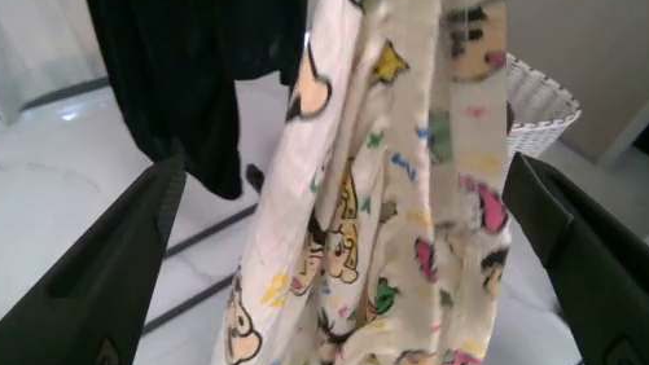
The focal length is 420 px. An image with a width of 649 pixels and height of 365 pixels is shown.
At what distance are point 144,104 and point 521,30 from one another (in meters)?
1.255

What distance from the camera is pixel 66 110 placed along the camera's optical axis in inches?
49.58

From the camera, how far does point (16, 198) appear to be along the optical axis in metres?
1.032

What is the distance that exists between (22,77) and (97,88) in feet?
0.659

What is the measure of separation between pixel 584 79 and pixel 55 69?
1.602 m

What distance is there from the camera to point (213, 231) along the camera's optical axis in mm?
1027

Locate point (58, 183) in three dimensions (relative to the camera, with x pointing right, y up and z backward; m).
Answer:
(-0.698, -0.002, -1.079)

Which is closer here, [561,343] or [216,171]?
[216,171]

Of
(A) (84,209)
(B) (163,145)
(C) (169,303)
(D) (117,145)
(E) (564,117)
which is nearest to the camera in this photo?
(B) (163,145)

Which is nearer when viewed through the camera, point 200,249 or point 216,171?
point 216,171

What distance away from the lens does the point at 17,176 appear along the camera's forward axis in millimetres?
1078

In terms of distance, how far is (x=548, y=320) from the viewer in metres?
0.970

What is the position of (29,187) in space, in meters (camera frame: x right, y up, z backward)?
(-0.766, -0.012, -1.060)

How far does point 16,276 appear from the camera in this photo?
0.897 meters

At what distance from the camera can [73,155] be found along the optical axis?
1.144m

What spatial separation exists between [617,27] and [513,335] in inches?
35.40

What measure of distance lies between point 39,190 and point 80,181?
100 millimetres

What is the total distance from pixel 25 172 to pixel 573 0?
5.292 feet

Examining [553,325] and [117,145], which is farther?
[117,145]

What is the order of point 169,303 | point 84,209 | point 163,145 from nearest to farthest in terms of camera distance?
point 163,145 → point 169,303 → point 84,209

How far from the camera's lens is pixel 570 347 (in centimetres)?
93.6

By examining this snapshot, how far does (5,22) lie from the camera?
109.2cm

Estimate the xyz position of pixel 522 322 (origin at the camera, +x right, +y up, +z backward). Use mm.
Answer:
(447, -317, -958)
